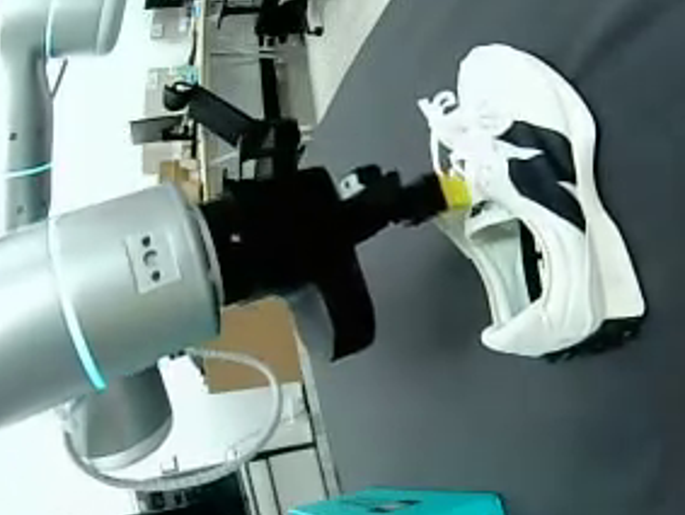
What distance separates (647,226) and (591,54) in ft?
0.508

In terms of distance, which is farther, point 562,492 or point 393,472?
point 393,472

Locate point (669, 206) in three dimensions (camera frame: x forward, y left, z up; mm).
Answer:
(310, -228, 45)

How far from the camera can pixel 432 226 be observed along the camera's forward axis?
619 millimetres

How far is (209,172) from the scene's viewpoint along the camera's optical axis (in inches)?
127.03

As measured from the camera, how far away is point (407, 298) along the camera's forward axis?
26.89 inches

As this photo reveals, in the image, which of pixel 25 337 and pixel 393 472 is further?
pixel 393 472

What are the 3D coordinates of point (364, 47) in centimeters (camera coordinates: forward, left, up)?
(78.2, -2.4, 34.3)

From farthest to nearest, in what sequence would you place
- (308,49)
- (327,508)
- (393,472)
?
(308,49) > (393,472) > (327,508)

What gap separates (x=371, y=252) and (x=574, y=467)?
0.466 m

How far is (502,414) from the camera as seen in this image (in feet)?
1.625

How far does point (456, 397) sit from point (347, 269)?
35.3 cm

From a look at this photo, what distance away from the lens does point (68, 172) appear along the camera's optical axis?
11.310 feet

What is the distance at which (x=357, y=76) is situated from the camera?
0.811 metres

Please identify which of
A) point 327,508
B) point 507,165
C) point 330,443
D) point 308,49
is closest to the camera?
point 507,165

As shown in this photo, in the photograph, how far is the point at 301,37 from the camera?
381.6 cm

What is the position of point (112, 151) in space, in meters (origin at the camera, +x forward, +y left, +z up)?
(3.621, 1.780, 0.869)

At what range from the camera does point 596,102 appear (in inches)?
14.55

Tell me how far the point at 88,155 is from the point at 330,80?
1913mm

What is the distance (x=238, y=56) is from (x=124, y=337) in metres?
4.585

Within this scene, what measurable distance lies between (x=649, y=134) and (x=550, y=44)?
0.142 meters

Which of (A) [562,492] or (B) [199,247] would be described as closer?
(B) [199,247]

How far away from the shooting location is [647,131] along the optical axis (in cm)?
32.4
